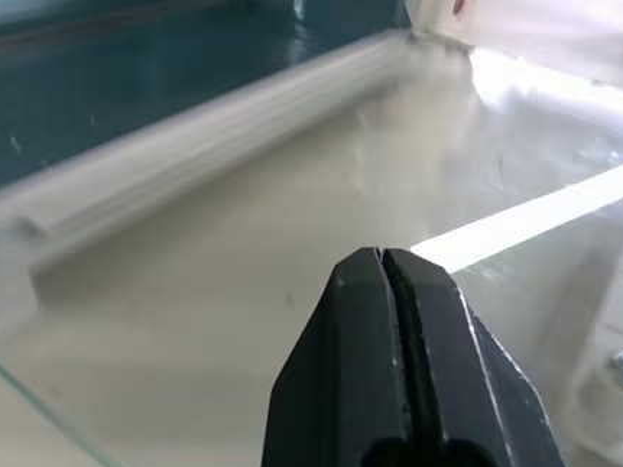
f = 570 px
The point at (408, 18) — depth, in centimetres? Roughly 33.1 centimetres from the viewpoint.
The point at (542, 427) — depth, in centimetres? Roughly 6.2 centimetres from the viewpoint.
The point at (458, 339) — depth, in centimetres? Roughly 6.7 centimetres from the viewpoint.
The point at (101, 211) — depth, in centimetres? Roughly 18.6 centimetres from the viewpoint.
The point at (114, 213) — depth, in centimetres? Roughly 19.1 centimetres from the viewpoint.
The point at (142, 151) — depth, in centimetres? Roughly 19.6 centimetres from the viewpoint.
